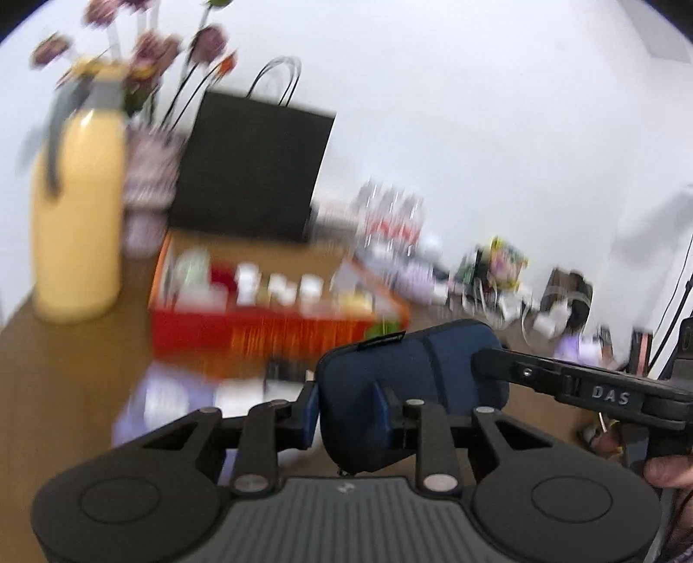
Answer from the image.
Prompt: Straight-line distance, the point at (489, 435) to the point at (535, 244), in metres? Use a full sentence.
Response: From the point at (489, 435) to the point at (535, 244) it is 1.129 m.

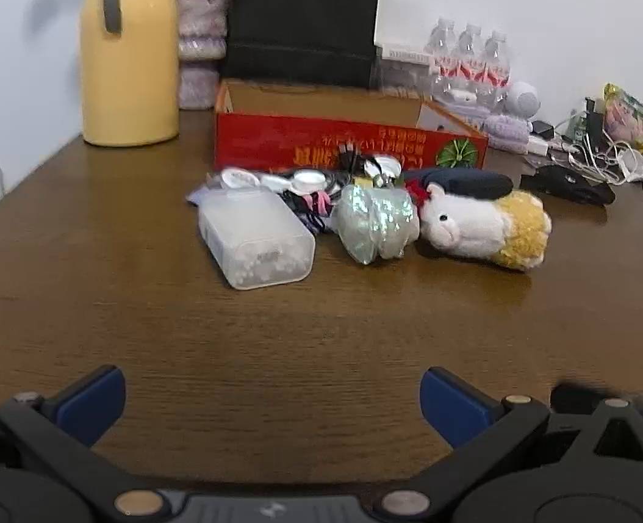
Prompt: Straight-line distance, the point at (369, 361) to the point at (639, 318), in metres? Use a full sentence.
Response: From the point at (369, 361) to the point at (639, 318) it is 0.274 m.

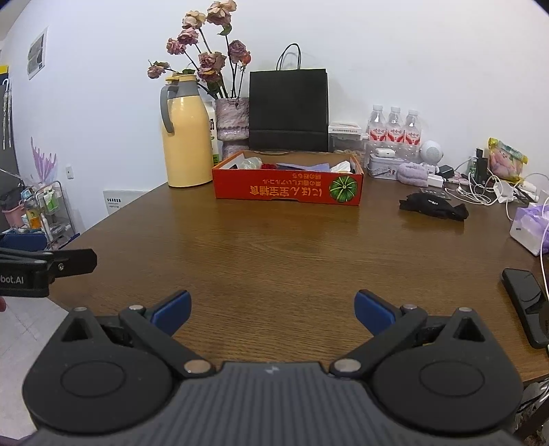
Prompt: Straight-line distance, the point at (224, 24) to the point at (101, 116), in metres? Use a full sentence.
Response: From the point at (224, 24) to the point at (101, 116) it is 0.900 m.

